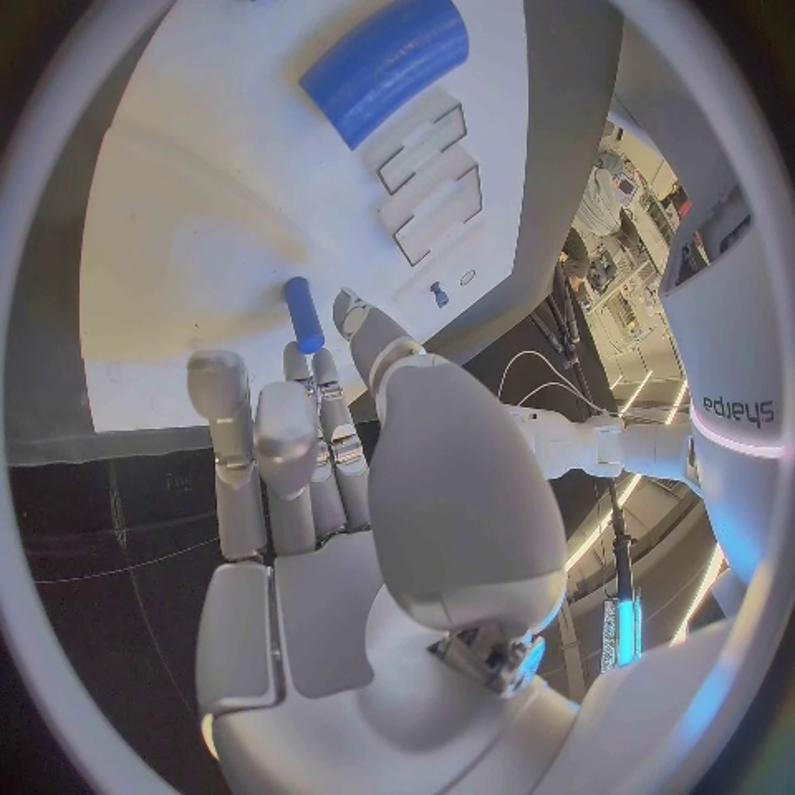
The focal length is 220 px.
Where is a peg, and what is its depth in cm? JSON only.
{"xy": [303, 313], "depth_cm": 12.4}
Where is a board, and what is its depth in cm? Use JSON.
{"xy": [216, 249], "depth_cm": 8.8}
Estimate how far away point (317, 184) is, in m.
0.095
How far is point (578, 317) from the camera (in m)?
1.009
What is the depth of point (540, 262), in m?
0.332
